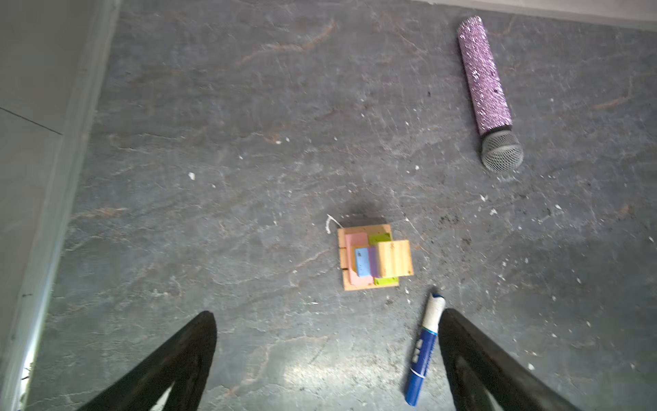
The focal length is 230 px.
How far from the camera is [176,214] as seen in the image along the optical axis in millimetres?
318

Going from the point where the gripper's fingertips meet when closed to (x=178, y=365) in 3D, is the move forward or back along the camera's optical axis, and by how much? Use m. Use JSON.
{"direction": "back", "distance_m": 0.022}

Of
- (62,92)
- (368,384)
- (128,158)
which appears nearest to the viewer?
(368,384)

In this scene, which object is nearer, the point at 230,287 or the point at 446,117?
the point at 230,287

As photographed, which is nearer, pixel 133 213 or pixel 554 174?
pixel 133 213

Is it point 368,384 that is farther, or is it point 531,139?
point 531,139

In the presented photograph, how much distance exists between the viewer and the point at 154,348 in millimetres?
289

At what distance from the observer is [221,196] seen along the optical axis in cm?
32.7

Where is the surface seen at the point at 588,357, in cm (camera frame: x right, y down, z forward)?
(37.1, 21.7, 32.8)

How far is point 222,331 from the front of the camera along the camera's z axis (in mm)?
297

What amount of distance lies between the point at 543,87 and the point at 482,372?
523mm

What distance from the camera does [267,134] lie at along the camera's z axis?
348mm

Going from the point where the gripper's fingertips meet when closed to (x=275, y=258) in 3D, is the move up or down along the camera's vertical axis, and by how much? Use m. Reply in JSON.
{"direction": "down", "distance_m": 0.031}

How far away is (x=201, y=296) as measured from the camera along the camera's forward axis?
11.92 inches

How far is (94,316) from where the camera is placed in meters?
0.290

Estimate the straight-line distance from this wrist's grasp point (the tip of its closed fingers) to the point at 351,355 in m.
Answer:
0.258

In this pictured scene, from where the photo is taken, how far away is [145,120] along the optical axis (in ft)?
1.108

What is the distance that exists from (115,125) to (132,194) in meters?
0.102

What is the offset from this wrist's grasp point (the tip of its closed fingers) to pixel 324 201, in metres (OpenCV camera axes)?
(-0.004, -0.041, 0.242)

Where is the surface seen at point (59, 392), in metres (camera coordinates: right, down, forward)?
(-0.318, 0.220, 0.274)

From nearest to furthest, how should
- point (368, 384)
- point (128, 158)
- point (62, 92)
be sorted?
point (368, 384) → point (128, 158) → point (62, 92)

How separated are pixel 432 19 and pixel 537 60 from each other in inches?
7.96

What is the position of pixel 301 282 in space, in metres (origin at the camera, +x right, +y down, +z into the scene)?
(-0.036, 0.112, 0.315)

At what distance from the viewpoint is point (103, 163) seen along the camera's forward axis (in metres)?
0.323

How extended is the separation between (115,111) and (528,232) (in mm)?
643

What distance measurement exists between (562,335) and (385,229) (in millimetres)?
294

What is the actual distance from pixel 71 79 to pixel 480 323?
2.376 feet
